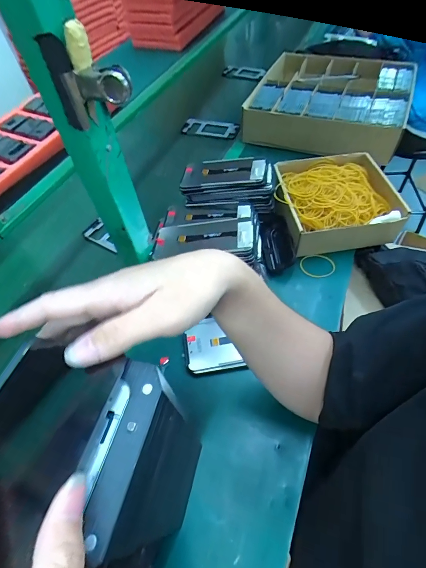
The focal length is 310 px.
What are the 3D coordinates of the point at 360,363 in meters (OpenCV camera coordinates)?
(0.141, 0.076, 0.293)

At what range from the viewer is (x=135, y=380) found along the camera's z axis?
7.86 inches

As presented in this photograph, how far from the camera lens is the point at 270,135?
824mm

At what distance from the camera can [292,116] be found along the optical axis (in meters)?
0.700

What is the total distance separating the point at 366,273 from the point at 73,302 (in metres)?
0.528

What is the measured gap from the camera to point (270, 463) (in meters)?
0.379

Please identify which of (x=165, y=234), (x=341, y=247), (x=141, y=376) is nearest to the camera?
(x=141, y=376)

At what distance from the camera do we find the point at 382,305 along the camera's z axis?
1.818 feet

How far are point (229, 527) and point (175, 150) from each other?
83.7 centimetres

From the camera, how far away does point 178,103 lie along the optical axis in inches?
33.99

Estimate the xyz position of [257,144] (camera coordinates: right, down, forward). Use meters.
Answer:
(0.114, -0.355, 0.778)

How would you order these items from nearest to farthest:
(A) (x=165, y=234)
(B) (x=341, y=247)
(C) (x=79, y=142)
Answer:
1. (C) (x=79, y=142)
2. (A) (x=165, y=234)
3. (B) (x=341, y=247)

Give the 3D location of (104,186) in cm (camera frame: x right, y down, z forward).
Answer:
(-12.7, -11.5, 35.9)

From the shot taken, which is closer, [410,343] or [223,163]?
[410,343]

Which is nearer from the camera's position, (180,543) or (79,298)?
(79,298)

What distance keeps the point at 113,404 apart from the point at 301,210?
45.9 centimetres

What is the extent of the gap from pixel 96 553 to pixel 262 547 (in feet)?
0.879

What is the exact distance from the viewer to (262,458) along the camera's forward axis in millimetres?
383

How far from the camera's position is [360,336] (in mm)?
309

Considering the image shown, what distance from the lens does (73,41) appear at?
0.251m

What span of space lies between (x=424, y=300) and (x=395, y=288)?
275 millimetres

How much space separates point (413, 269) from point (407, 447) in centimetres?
35.1

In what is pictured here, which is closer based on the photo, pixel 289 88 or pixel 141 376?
pixel 141 376
